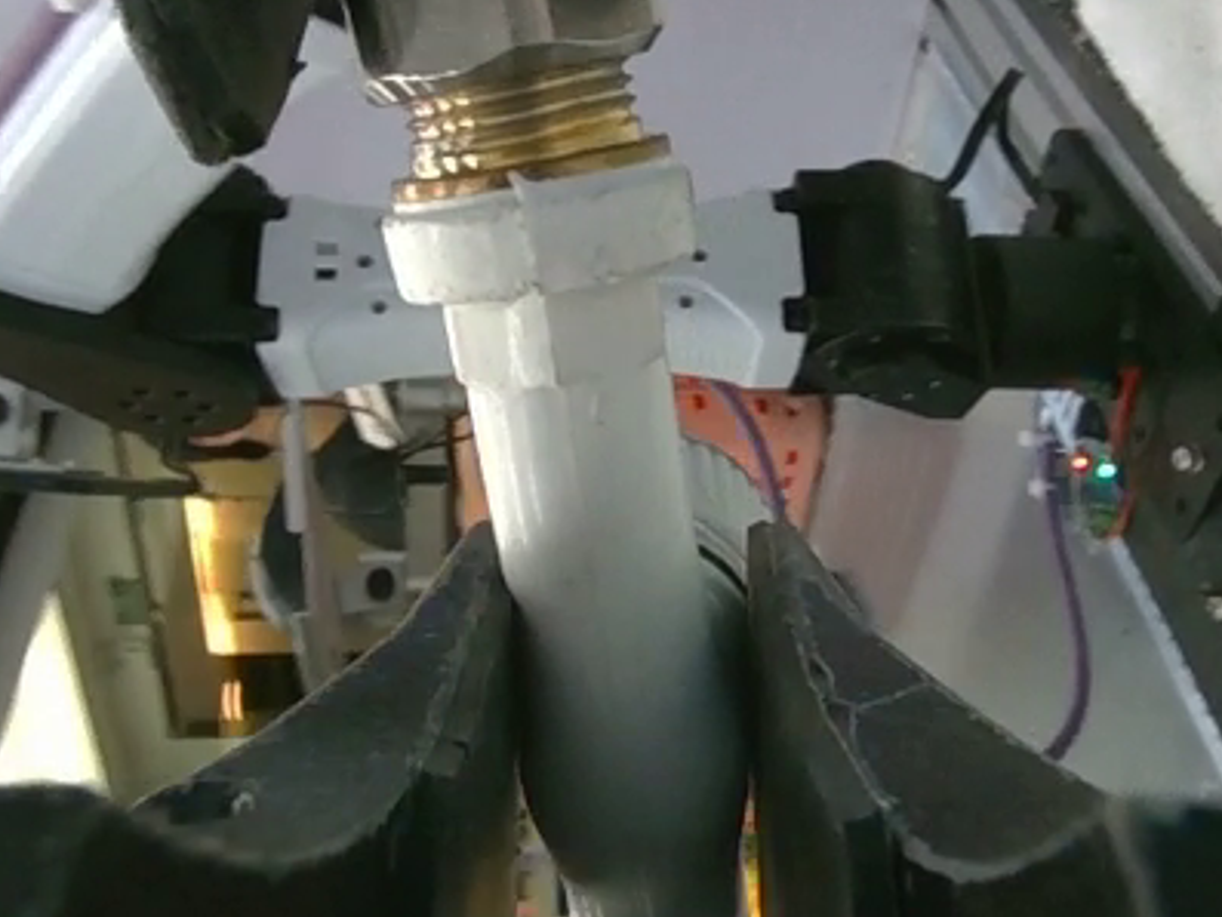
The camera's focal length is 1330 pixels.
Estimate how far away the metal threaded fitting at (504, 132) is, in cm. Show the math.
Actual size: about 1.8 cm
Edges: (414, 149), (632, 109)
Apparent size = sqrt((632 - 414)^2 + (149 - 109)^2) = 222 px
Distance = focal length * actual size / apparent size = 1330 * 1.8 / 222 = 10.8 cm
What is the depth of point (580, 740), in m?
0.120
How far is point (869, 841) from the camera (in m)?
0.064
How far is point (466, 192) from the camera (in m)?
0.108
